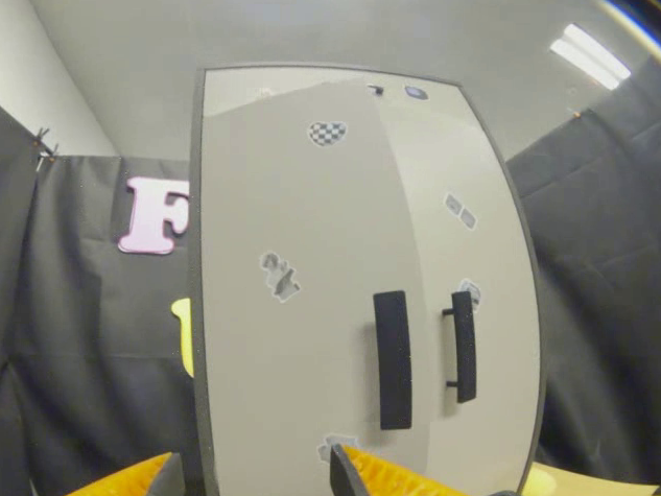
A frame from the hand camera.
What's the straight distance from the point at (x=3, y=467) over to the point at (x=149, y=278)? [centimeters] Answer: Roughly 84 centimeters.
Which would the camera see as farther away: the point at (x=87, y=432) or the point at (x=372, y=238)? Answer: The point at (x=87, y=432) lies farther out.
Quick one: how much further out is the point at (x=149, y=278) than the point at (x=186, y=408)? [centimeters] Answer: The point at (x=149, y=278) is 16 centimeters farther back.
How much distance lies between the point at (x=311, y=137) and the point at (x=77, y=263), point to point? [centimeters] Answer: I'd say 89 centimeters.
